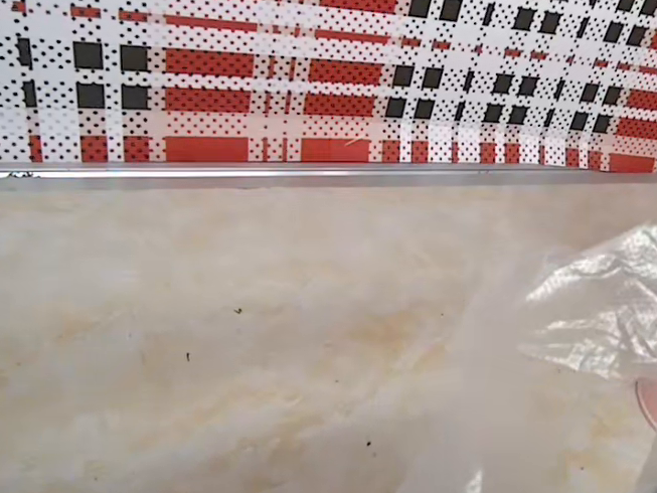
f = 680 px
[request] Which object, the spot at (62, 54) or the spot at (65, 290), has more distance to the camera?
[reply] the spot at (62, 54)
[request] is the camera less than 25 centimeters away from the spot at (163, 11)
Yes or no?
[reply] no
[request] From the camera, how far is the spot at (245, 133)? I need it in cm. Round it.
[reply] 66 centimeters
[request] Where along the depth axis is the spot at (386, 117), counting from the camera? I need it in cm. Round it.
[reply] 68 centimeters
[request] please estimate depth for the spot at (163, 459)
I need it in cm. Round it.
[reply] 41 centimeters
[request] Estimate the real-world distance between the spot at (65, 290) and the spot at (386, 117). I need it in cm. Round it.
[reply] 32 centimeters
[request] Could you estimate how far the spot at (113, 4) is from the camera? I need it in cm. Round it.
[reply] 56 centimeters
